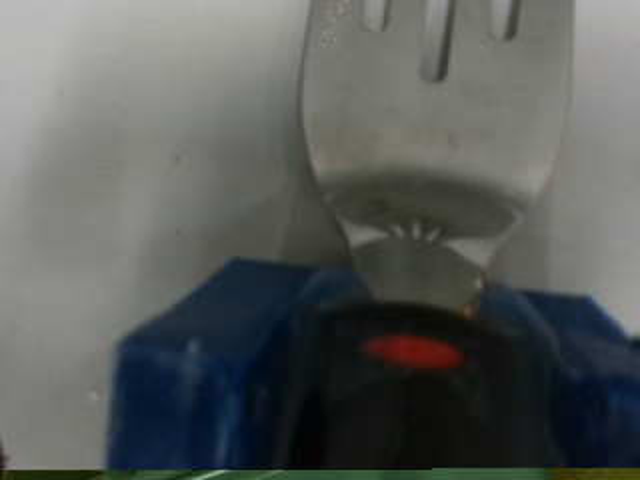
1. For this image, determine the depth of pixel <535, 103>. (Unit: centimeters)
9.5 cm from the camera.
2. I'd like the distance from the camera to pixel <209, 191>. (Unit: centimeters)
About 10.2 cm from the camera.
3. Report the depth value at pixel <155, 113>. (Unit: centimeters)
Estimated at 10.5 cm.
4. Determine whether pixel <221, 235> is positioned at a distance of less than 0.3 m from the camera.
yes
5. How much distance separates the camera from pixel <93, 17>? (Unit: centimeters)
It's about 10.9 cm away.
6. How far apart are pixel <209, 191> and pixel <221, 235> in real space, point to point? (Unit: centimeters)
Roughly 0.8 cm in a straight line.
